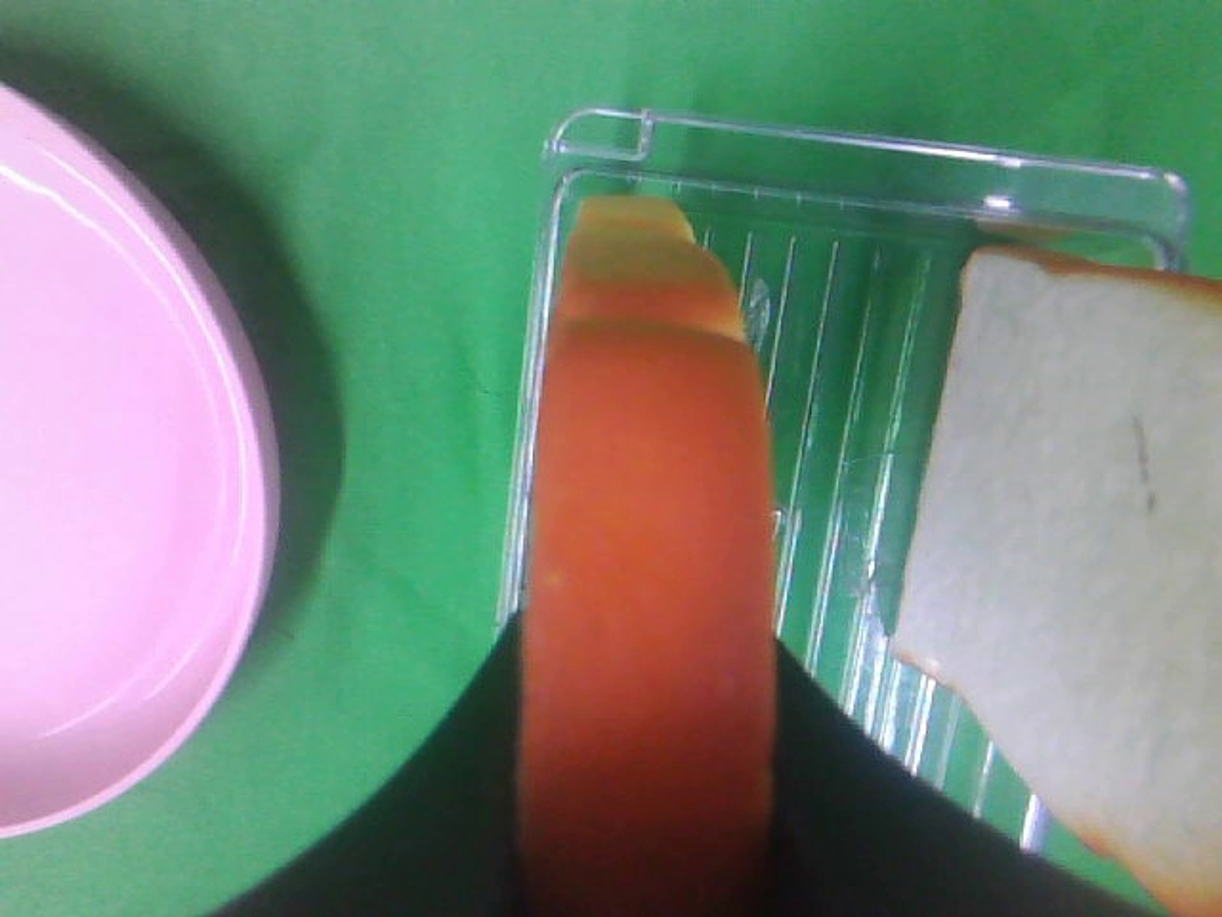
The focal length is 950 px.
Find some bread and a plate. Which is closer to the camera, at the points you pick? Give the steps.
Bread: at (1062, 602), depth ≈ 19.3 cm
Plate: at (138, 444), depth ≈ 26.0 cm
Depths: 19.3 < 26.0
Closer: bread
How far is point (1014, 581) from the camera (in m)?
0.211
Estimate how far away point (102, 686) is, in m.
0.278
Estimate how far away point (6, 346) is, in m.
0.257
